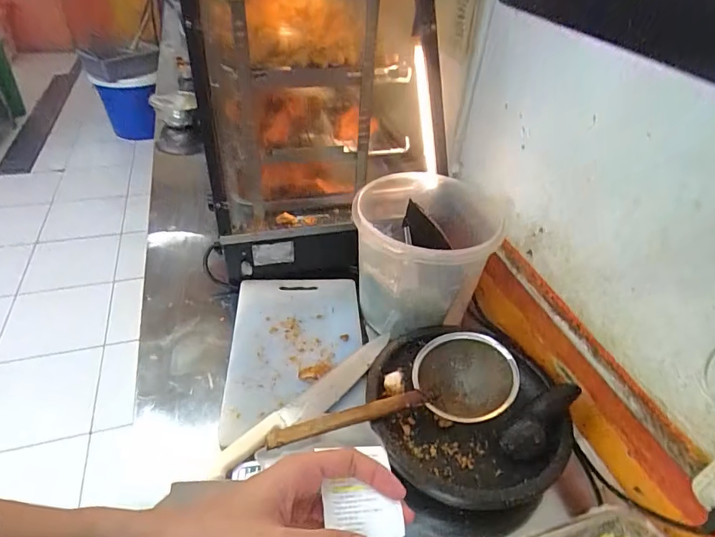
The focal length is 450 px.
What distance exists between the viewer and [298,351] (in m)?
0.80

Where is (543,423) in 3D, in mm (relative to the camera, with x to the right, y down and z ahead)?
(259, 215, 625)

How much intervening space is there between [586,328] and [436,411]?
9.92 inches

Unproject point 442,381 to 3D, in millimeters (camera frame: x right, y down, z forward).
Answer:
(138, 182, 727)

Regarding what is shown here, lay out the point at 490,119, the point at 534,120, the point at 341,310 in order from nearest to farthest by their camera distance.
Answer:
the point at 341,310 → the point at 490,119 → the point at 534,120

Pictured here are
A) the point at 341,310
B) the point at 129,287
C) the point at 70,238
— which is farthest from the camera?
the point at 70,238

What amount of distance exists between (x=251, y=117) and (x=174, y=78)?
1373mm

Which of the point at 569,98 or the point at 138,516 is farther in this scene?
the point at 569,98

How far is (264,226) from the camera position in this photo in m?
0.88

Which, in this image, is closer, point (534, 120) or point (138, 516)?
point (138, 516)

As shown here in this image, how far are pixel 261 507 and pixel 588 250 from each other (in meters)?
0.56

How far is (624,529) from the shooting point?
1.789ft

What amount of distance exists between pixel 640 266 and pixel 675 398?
16.1 cm

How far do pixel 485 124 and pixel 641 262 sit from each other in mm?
609

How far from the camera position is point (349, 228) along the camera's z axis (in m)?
0.89

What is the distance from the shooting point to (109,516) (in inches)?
11.53

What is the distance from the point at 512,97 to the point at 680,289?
2.337ft

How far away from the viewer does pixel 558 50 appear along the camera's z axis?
980 mm

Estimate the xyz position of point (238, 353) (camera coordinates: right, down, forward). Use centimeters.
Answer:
(-20.8, 14.7, 78.0)

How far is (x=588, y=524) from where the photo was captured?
0.54 metres

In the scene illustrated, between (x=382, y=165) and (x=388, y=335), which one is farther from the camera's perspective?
(x=382, y=165)

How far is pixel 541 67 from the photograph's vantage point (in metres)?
1.01

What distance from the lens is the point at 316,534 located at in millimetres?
276
